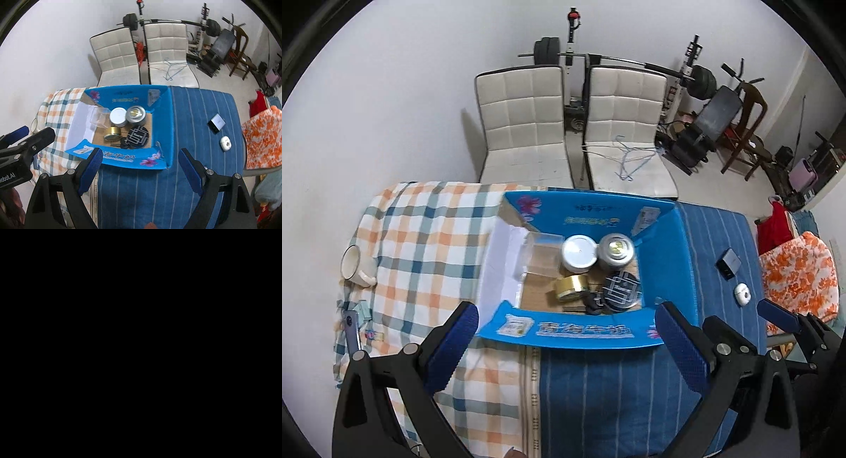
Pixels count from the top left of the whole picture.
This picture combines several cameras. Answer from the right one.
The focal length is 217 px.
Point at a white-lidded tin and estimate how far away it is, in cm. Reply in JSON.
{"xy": [579, 253], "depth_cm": 41.4}
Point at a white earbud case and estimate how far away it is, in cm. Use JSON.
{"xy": [743, 294], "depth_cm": 39.7}
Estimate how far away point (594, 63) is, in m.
1.28
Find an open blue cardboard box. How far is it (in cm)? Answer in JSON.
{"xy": [585, 215], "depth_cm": 41.6}
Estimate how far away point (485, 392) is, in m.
0.32
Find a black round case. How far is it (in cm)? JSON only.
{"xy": [622, 291], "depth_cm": 38.9}
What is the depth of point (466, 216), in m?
0.49
